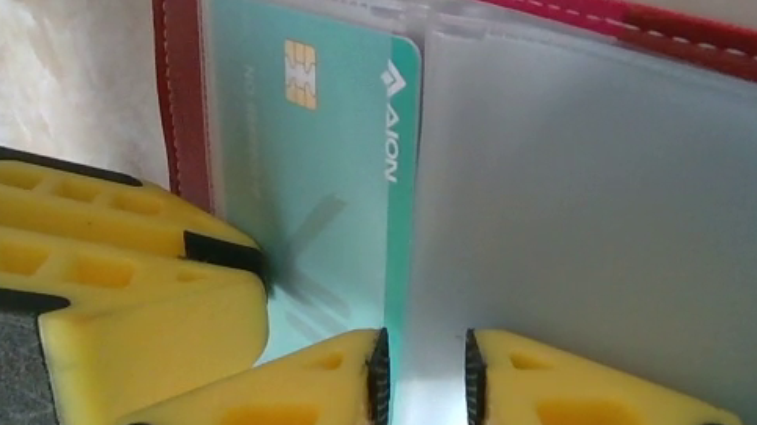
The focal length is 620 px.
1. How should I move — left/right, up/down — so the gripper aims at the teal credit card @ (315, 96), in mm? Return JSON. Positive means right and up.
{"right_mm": -20, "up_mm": 29}
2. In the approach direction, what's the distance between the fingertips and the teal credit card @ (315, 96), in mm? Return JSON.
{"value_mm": 32}
